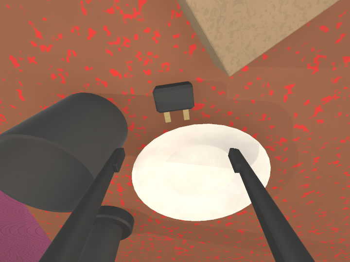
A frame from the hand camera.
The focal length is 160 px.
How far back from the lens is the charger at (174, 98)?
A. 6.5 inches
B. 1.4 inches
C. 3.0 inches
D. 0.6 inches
A
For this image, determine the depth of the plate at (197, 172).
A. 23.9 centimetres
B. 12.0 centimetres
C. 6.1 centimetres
A
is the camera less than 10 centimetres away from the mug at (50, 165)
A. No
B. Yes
A
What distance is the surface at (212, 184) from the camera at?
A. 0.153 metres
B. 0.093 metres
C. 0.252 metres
C
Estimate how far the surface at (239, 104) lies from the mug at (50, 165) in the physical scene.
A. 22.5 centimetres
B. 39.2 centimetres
A
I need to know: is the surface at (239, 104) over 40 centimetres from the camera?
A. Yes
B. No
B
